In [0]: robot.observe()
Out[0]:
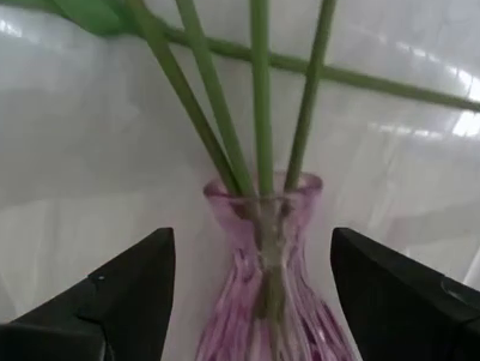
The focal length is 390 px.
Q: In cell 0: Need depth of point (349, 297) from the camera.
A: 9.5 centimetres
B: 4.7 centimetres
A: A
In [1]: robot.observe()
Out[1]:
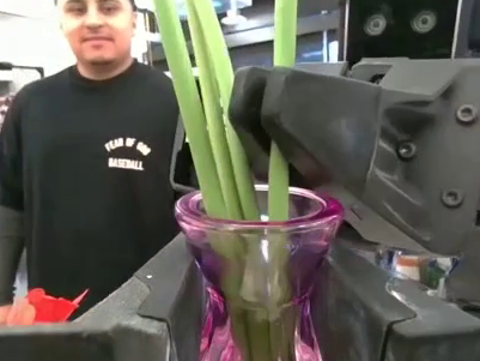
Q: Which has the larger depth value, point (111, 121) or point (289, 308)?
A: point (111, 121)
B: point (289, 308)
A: A
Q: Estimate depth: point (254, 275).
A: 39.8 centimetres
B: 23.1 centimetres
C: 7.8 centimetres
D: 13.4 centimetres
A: C
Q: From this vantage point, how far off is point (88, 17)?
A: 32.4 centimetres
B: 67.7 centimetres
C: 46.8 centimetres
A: B
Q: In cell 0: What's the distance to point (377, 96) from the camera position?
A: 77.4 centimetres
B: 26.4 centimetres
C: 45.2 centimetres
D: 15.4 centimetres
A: D
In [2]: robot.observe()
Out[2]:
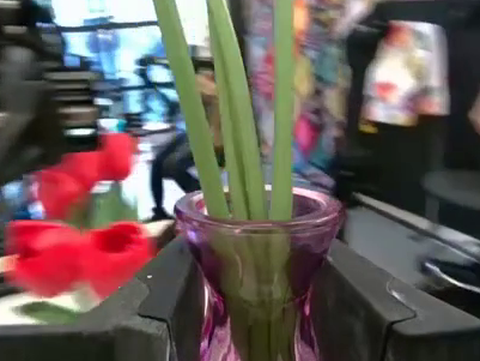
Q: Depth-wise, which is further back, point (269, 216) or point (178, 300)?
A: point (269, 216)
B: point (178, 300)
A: A
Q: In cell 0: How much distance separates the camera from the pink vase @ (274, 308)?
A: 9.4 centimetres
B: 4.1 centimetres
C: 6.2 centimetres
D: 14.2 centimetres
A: D
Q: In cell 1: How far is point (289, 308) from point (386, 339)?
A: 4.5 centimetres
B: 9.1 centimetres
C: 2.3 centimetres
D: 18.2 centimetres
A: C
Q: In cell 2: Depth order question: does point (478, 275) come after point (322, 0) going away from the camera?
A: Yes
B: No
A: B
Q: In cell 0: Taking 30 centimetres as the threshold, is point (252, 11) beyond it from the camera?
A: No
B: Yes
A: A
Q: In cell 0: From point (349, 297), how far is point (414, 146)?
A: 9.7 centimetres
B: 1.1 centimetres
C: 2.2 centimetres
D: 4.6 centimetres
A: A
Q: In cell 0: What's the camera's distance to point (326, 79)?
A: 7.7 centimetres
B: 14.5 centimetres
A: B
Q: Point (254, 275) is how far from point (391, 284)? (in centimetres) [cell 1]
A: 2.5 centimetres.
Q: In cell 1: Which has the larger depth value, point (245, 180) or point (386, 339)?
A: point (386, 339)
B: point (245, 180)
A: B
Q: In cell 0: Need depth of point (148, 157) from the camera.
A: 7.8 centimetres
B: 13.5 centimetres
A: B
